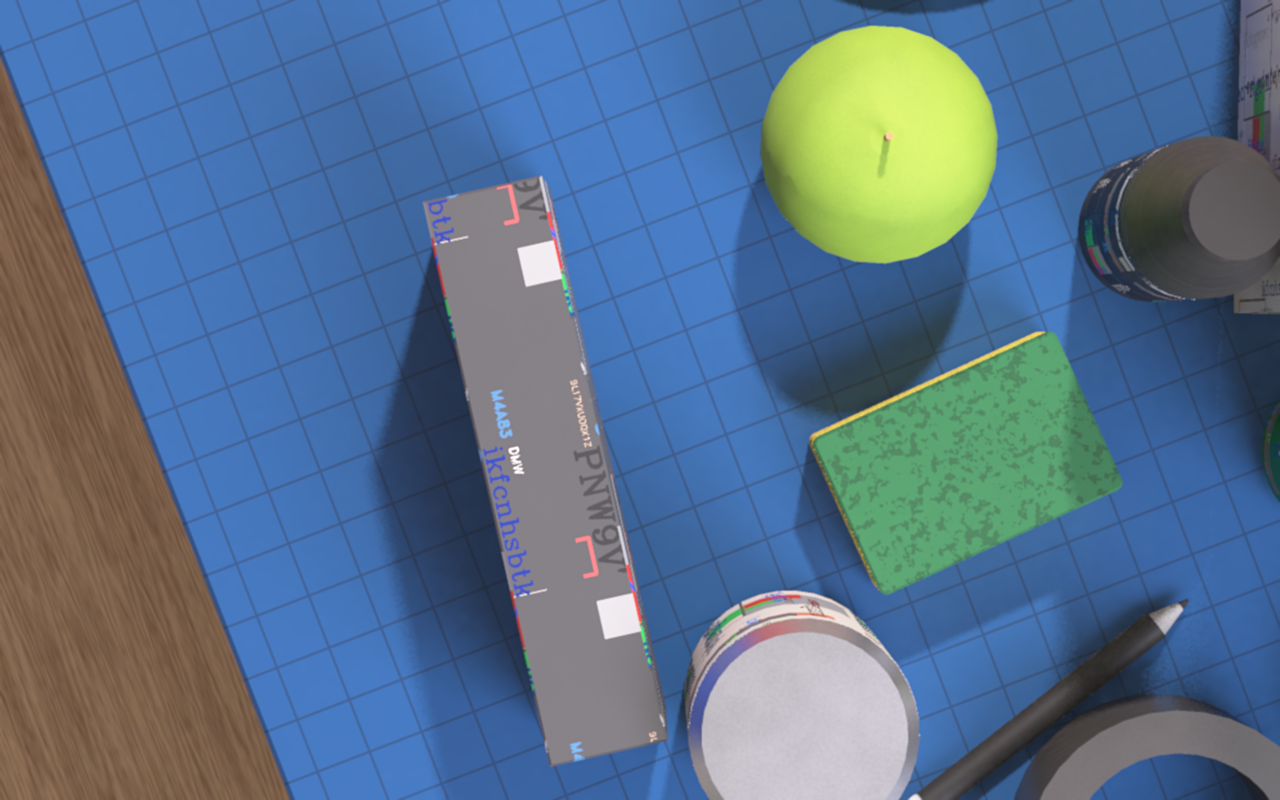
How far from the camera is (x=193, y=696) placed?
1.83 meters

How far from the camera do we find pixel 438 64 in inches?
41.09

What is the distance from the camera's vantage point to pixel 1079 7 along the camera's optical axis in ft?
3.42

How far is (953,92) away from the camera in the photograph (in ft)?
3.21

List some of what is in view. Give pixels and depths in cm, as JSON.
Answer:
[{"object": "can", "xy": [798, 705], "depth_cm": 93.8}, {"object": "bottle", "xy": [1183, 221], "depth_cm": 90.1}]

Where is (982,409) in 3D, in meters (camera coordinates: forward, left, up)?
(1.015, -0.118, -0.003)

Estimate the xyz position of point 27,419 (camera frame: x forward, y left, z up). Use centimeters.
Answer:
(182.3, 38.0, -1.2)

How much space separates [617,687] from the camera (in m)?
0.96

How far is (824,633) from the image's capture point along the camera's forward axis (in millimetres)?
938

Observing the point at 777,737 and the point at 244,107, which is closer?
the point at 777,737

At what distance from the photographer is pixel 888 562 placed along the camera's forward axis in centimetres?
101.7

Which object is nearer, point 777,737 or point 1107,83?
point 777,737

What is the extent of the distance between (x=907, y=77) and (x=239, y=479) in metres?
0.28

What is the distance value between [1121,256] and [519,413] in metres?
0.20

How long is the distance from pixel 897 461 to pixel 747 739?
0.13 m

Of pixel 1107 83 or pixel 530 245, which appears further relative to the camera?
pixel 1107 83

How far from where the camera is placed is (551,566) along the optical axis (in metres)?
0.96

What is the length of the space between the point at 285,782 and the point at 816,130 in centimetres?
30.2
